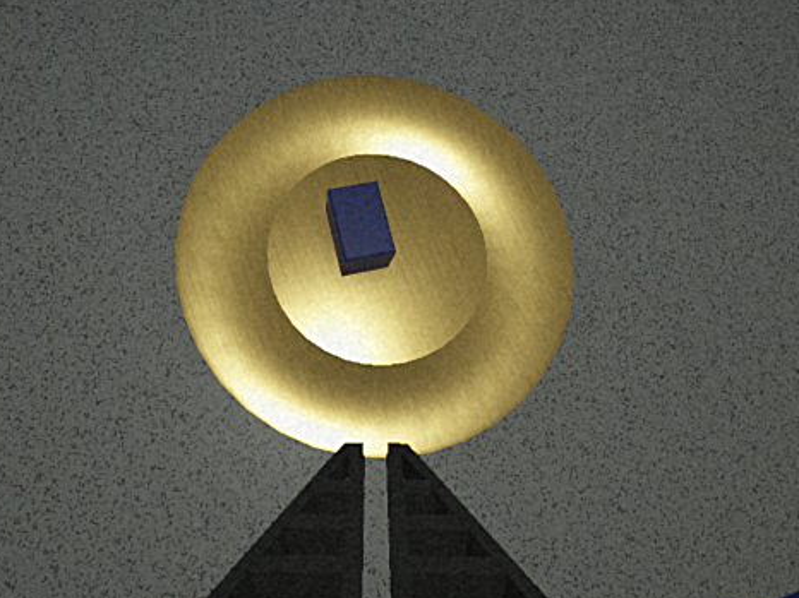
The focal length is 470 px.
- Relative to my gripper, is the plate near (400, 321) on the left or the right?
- right
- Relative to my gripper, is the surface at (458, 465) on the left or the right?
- right
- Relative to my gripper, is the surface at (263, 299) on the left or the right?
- left
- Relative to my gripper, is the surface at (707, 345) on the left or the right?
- right
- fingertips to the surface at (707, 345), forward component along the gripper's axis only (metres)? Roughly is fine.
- 0.18 m
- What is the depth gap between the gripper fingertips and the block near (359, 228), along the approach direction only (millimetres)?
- 162 mm
